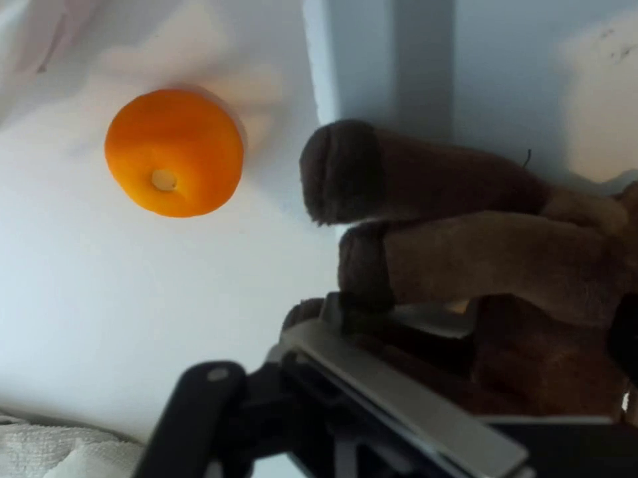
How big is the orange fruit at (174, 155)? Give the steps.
True span ≈ 7.7 cm
Endpoints: (174, 86), (174, 217)
Apparent span = 217 - 86 = 131 px
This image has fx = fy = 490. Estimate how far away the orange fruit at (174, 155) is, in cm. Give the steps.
Depth = focal length × true span / apparent span = 490 × 7.7 / 131 = 28.8 cm
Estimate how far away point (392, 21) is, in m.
0.139
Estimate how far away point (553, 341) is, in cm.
15.6
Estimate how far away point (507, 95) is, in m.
0.160
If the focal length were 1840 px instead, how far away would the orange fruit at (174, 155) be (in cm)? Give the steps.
Depth = focal length × true span / apparent span = 1840 × 7.7 / 131 = 108.2 cm
